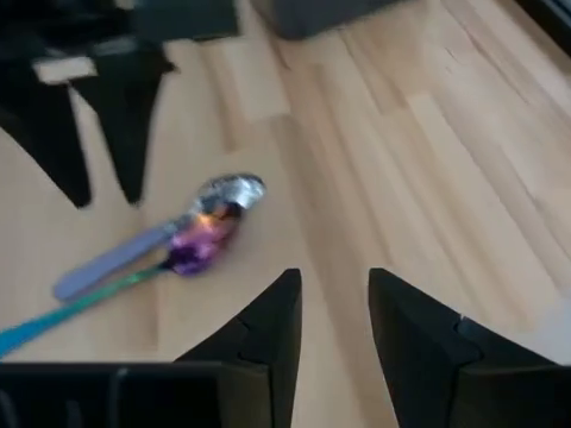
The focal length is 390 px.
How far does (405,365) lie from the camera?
79mm

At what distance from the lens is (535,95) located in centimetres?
31.3

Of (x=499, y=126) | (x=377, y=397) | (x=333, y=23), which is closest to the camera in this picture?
(x=377, y=397)

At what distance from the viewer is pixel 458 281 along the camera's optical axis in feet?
0.816

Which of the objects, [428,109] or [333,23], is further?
[333,23]

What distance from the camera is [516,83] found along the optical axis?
0.322 metres

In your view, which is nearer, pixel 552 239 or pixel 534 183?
pixel 552 239

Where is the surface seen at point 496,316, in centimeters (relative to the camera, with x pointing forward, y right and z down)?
(23.5, 13.3, 6.5)

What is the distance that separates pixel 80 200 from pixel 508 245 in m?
0.273

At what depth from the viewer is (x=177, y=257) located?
10.71 inches

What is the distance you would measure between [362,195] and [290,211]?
5.5cm

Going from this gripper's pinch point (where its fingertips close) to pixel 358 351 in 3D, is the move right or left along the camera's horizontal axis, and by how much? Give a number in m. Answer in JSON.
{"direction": "right", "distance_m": 0.030}

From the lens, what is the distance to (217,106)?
35.1 cm

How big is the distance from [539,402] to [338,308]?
0.697 feet

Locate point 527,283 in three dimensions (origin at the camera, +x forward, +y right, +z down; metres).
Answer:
(0.242, 0.158, 0.045)

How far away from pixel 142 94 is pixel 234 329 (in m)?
0.172

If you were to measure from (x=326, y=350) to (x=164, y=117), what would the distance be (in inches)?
9.66

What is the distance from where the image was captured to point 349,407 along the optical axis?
0.728 feet

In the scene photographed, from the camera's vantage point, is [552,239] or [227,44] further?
[227,44]

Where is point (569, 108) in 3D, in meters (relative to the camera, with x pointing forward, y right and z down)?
(0.303, 0.233, -0.086)

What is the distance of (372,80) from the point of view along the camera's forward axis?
0.344 metres

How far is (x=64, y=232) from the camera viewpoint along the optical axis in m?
0.305

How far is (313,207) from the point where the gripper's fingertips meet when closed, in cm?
18.2

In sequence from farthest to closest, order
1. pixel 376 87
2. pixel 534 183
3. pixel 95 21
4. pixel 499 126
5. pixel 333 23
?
pixel 333 23 > pixel 376 87 > pixel 499 126 > pixel 534 183 > pixel 95 21

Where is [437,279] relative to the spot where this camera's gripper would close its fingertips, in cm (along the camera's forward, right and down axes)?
(14.2, 8.5, 2.5)

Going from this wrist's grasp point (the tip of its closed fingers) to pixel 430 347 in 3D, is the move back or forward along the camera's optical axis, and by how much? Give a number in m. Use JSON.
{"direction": "back", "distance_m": 0.041}

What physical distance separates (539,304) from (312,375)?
15.0 cm
